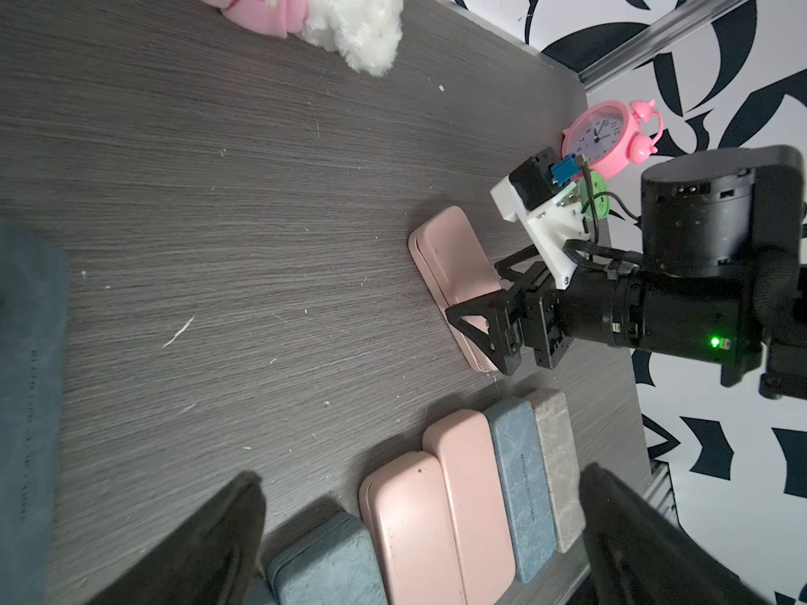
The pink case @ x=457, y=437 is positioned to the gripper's right.
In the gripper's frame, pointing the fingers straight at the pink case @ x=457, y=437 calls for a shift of 3.8 cm to the right and 16.2 cm down.
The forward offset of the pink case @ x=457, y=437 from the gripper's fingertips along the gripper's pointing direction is 16.5 cm.
